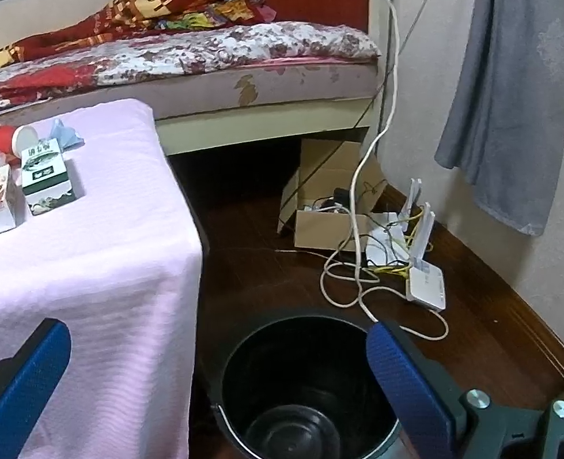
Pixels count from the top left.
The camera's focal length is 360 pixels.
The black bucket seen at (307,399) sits 57.5 centimeters from the camera.
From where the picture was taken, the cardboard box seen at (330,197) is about 114.3 centimeters away.
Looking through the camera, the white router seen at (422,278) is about 84.5 centimeters away.
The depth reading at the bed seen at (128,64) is 68.5 centimeters.
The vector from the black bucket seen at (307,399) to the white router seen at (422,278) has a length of 44.4 centimeters.
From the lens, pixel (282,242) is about 101.2 centimeters away.
